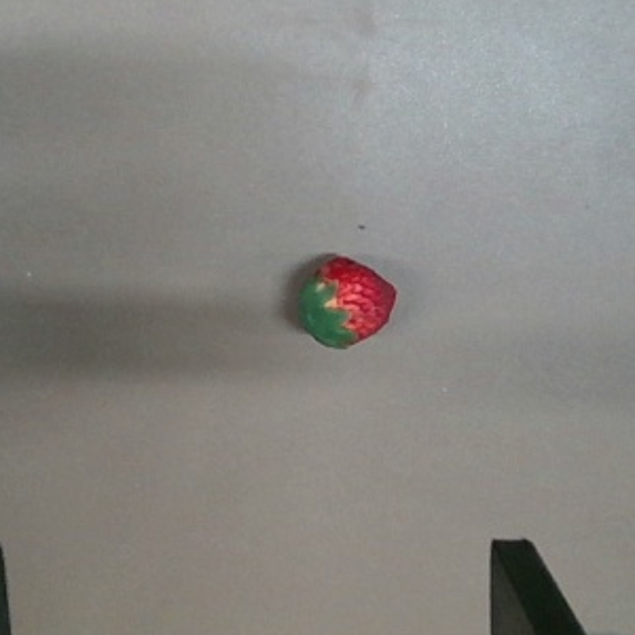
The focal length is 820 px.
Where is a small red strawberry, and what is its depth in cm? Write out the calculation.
Location: (348, 299)
Edge pixels: (317, 337), (373, 271)
Apparent size = √((373 - 317)² + (337 - 271)²) = 87 px
Actual size ≈ 3.1 cm
Distance = focal length × actual size / apparent size = 820 × 3.1 / 87 = 29.2 cm
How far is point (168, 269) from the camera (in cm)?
30.8
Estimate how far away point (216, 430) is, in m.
0.324
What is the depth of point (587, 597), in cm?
35.2
